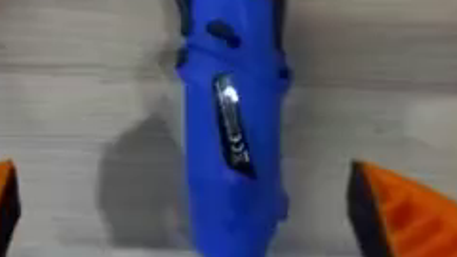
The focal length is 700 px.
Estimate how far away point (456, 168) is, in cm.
36.2
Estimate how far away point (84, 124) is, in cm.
36.7
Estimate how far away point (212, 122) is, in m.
0.323
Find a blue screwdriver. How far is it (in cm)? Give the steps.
Position in the image: (229, 59)
Opposite edges: (178, 62), (284, 57)
Apparent size = √((284 − 178)² + (62 − 57)²) = 106 px
True size ≈ 5.0 cm
Distance = focal length × true size / apparent size = 700 × 5.0 / 106 = 33.0 cm
